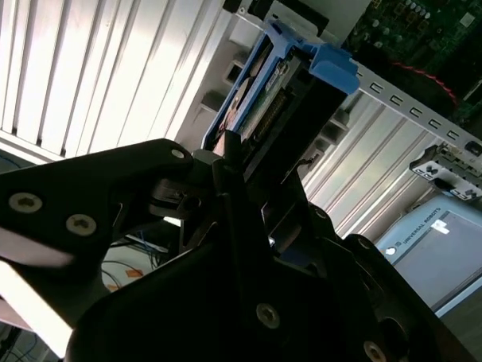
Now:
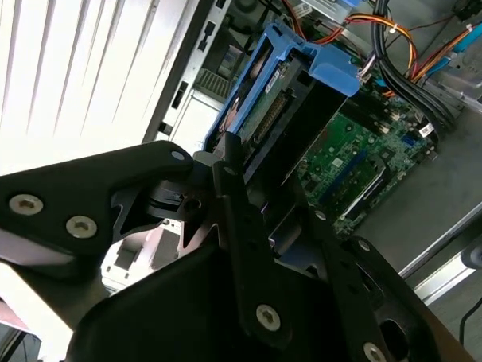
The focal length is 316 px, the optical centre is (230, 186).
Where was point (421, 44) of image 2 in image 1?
out of view
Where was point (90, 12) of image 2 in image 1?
out of view
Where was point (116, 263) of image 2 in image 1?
hidden
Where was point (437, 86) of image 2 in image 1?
out of view
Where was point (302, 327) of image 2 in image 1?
on the gripper
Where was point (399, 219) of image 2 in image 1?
out of view
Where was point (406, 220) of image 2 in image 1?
out of view
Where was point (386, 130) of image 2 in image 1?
out of view
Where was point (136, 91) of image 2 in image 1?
out of view
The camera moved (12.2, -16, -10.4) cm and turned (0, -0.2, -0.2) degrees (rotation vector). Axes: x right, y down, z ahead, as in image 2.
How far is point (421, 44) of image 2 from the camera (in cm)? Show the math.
Same point in image 1: out of view, so can't triangulate
Estimated depth: about 39.4 cm
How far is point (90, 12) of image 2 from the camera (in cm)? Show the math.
Same point in image 1: out of view, so can't triangulate
Estimated depth: about 39.8 cm
